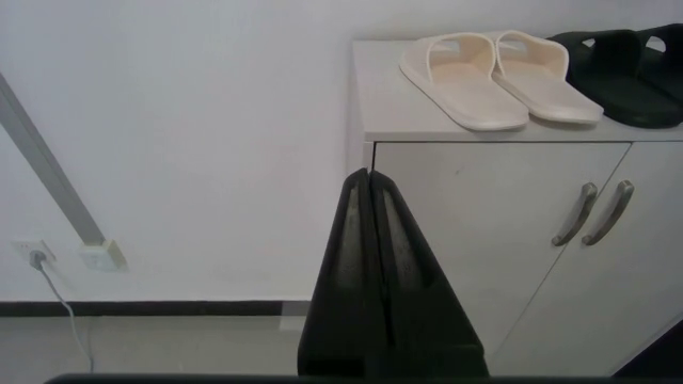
Input: Tell me the distance from the viewpoint to the cream slippers at (502, 74). I need it in m.
Output: around 0.411 m
Input: How far off is the spot at pixel (254, 298) from whoever took this picture, in m?
Output: around 1.032 m
Input: How far apart are the cream slippers at (502, 74) and the spot at pixel (254, 298) in real space, point to point, in m?
Output: around 0.886 m
Input: closer one? the spot at pixel (221, 216) / the spot at pixel (535, 53)
Output: the spot at pixel (535, 53)
Input: Let me know the depth of the spot at pixel (229, 228). I need it in m.
Output: around 0.845 m
Input: Quick check: how far is the spot at pixel (535, 53) from the spot at pixel (294, 25), in m?
Output: around 0.367 m
Input: What is the depth value of the spot at pixel (495, 304), in m?
Output: around 0.561 m
